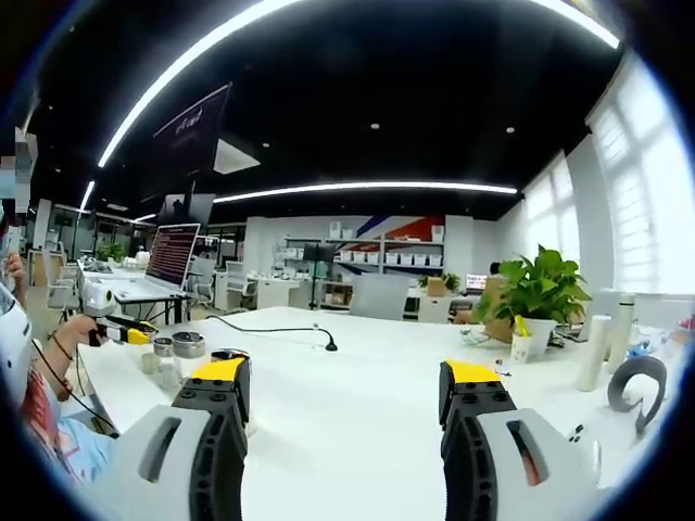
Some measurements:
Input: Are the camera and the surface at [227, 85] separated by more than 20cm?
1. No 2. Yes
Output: 2.
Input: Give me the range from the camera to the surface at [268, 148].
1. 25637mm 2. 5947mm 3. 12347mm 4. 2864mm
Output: 4.
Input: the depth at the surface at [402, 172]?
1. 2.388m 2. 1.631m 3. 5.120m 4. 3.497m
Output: 4.
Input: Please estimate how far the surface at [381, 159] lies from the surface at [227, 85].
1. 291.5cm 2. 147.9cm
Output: 1.
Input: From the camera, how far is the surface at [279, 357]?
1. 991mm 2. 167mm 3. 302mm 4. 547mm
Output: 4.
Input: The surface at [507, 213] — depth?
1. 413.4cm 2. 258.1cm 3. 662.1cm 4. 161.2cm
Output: 1.
